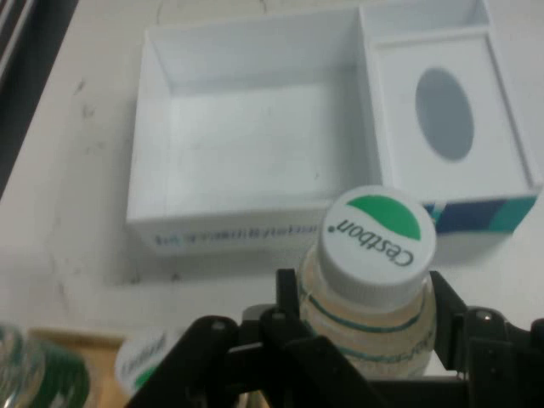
**Question:** What depth would a depth sensor at the camera report for the matt white cap at (379, 238) (cm)? Digits only.
**Answer:** 14.3

**Question:** Determine whether pixel (259, 116) or pixel (360, 204) is closer to the camera.
**Answer:** pixel (360, 204)

**Question:** I'd like the distance from the camera to pixel (190, 47). In cm, please. Digits only.
**Answer:** 48.9

**Question:** Say the depth of pixel (499, 40). In cm, please. Digits only.
**Answer:** 50.3

**Question:** I'd like the distance from the camera to pixel (300, 186). In cm, please. Digits only.
**Answer:** 45.9

**Question:** the depth at pixel (24, 251) (cm)? Digits only.
**Answer:** 46.9

